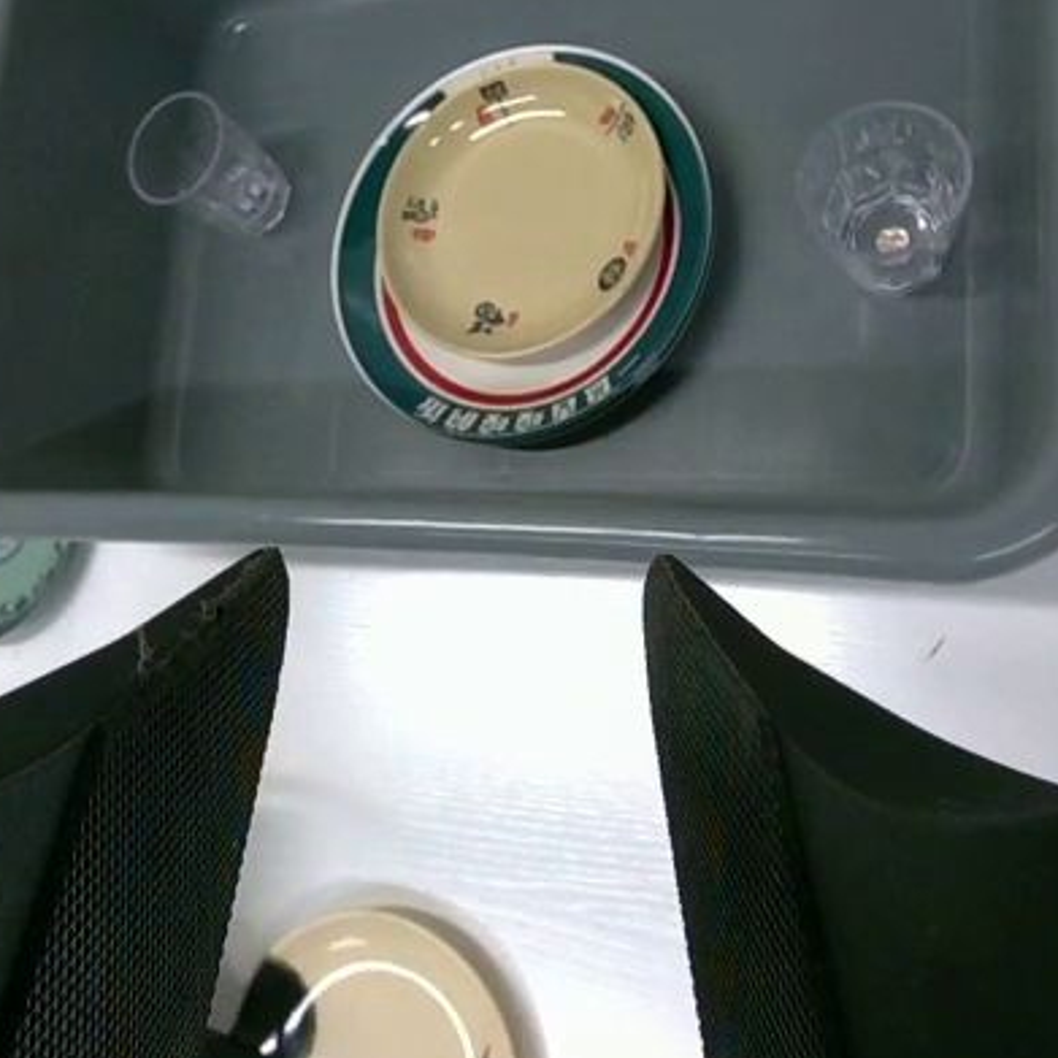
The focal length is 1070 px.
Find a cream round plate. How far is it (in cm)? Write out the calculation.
Pixel: (523, 198)
Opposite edges: (411, 319), (632, 99)
Size in pixels = √((632 − 411)² + (319 − 99)²) = 312 px
Physical size ≈ 15.0 cm
Depth = focal length × physical size / size in pixels = 1070 × 15.0 / 312 = 51.4 cm
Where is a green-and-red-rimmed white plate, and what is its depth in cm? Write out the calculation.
Pixel: (529, 401)
Opposite edges: (433, 427), (616, 61)
Size in pixels = √((616 − 433)² + (427 − 61)²) = 409 px
Physical size ≈ 19.6 cm
Depth = focal length × physical size / size in pixels = 1070 × 19.6 / 409 = 51.3 cm
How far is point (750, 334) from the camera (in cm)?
48.6
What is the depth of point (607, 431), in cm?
50.6
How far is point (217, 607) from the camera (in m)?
0.119
